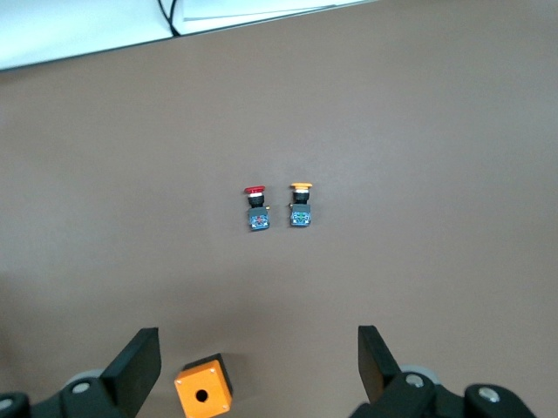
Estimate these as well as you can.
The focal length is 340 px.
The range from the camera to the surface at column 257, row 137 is 63.3 centimeters.
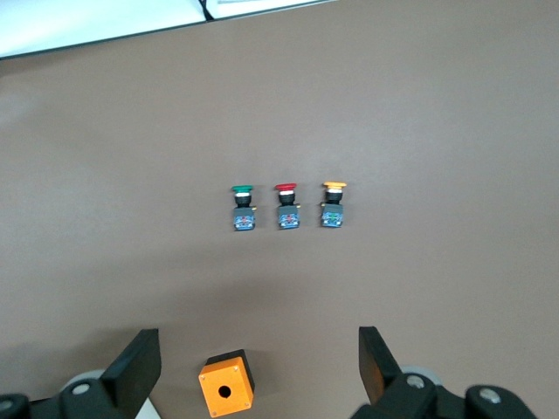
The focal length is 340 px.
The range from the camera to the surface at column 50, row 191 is 63.1 centimeters.
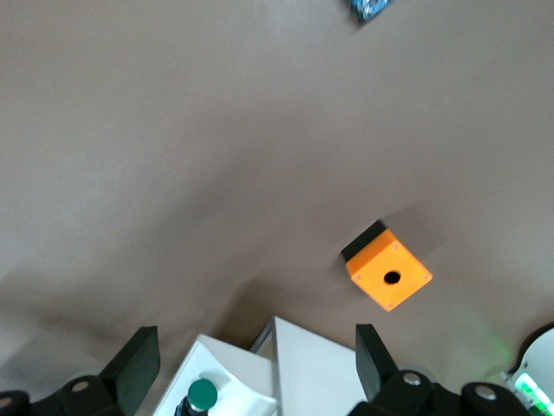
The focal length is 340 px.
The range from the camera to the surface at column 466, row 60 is 37.5 centimeters.
